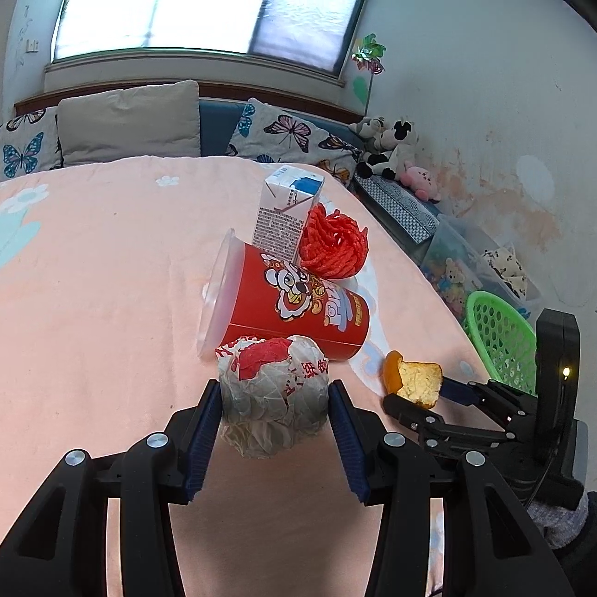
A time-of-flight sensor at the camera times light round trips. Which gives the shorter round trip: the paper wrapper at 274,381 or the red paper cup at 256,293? The paper wrapper
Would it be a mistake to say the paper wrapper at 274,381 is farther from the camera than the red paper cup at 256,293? Yes
